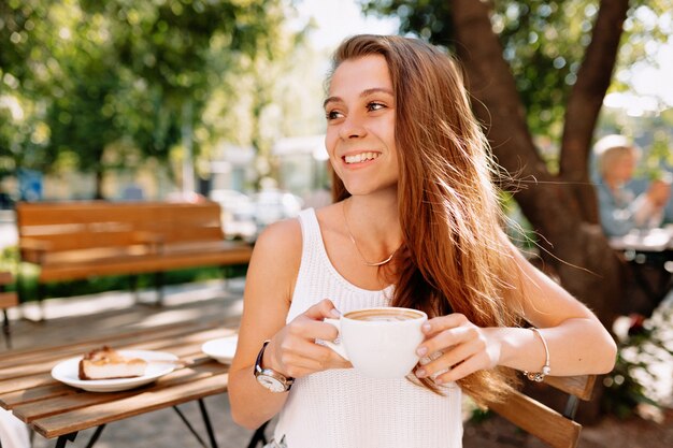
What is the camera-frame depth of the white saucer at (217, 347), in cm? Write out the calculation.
Edges: (201, 348), (236, 348)
Actual size across the line of sight ≈ 13.2 cm
Size in pixels = 236 − 201 = 35 px
Focal length ≈ 630 px
Distance = focal length × actual size / size in pixels = 630 × 13.2 / 35 = 237.6 cm
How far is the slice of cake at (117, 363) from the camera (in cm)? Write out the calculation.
Edges: (79, 366), (147, 362)
Actual size across the line of sight ≈ 21.7 cm
Size in pixels = √((147 − 79)² + (366 − 362)²) = 68 px
Distance = focal length × actual size / size in pixels = 630 × 21.7 / 68 = 201.0 cm
